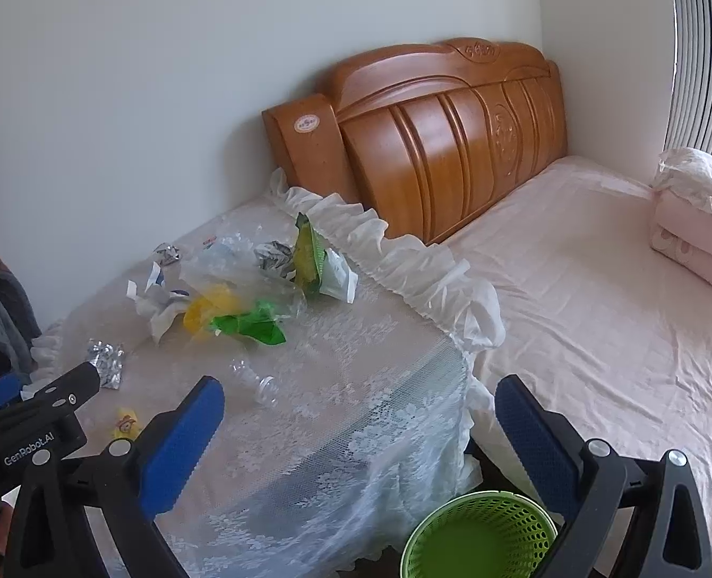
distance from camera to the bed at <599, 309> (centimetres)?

69.2 centimeters.

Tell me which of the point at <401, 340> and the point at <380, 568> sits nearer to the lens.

The point at <401, 340>.

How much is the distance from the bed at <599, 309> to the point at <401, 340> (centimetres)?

67.6 centimeters.

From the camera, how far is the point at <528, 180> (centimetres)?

118.0 centimeters.

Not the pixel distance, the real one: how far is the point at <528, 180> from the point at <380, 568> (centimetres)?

147.1 centimeters.

